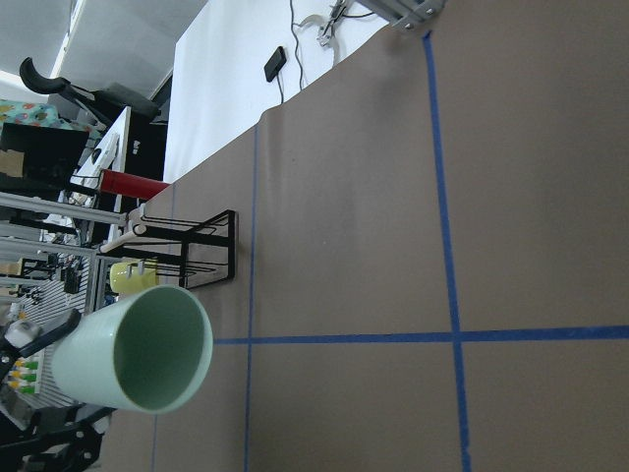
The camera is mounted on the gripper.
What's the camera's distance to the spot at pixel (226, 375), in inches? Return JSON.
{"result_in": 31.3}
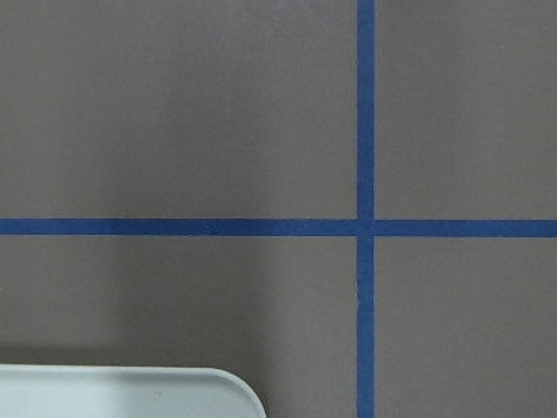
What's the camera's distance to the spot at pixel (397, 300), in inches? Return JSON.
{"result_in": 14.5}
